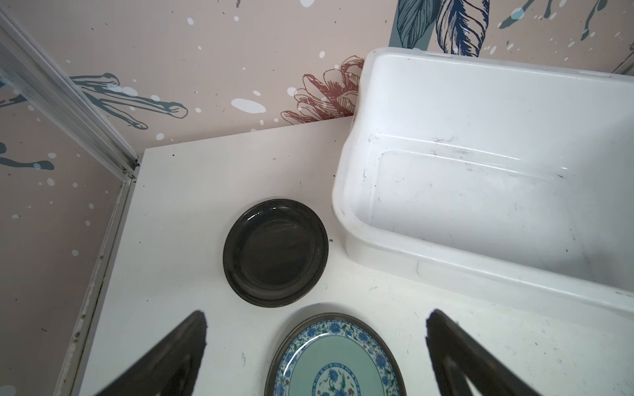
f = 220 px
Input: If I flick the white plastic bin at column 485, row 180 sideways toward whichever left-or-right border of the image is closest, does it go right or left?
Output: right
Input: After turning this image 90 degrees to the right, is the white plastic bin at column 485, row 180 in the bottom or top half?
Output: bottom
